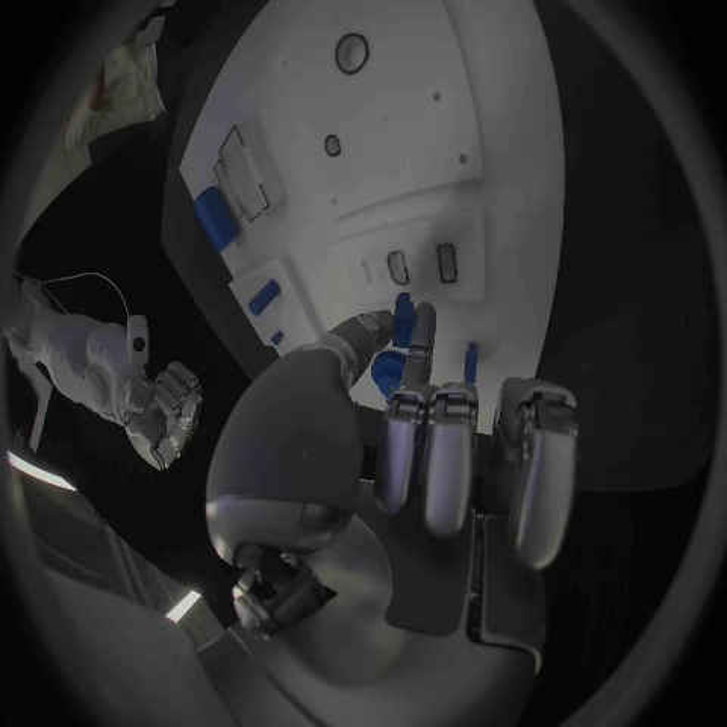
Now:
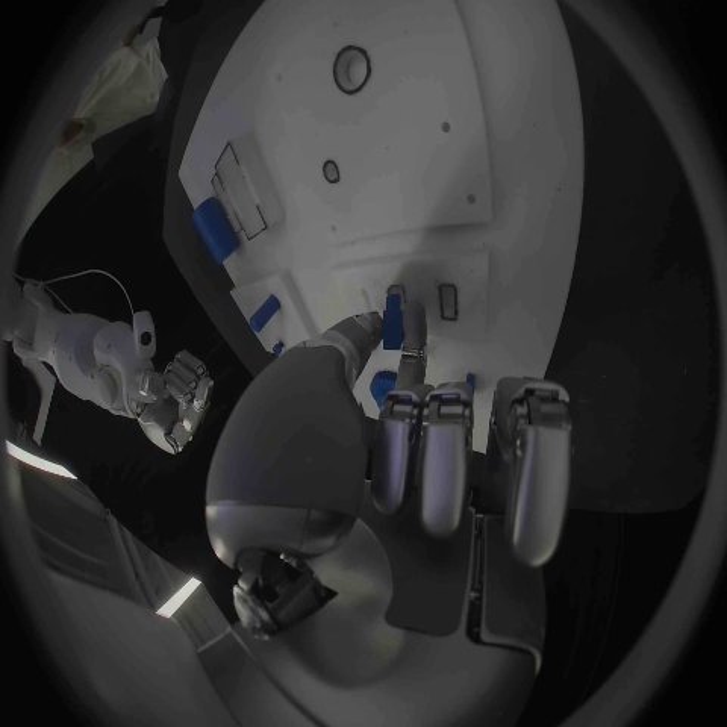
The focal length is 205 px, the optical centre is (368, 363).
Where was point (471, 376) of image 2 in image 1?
[473, 346]
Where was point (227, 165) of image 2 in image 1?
[231, 149]
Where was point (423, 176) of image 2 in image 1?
[418, 142]
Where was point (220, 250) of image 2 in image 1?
[220, 237]
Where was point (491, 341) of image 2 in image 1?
[491, 305]
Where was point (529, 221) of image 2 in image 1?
[519, 179]
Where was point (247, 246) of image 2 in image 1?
[248, 230]
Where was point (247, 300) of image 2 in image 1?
[246, 287]
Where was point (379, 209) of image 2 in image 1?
[378, 177]
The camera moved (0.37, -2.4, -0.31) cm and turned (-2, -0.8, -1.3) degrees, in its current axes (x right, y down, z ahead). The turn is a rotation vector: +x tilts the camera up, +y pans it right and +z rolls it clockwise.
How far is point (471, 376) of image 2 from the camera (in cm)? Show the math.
Match in image 1: (473, 346)
Lens distortion: too large to triangulate
Estimated depth ≈ 16.1 cm
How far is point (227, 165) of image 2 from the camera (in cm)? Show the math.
Match in image 1: (231, 149)
Lens distortion: too large to triangulate
Estimated depth ≈ 11.4 cm
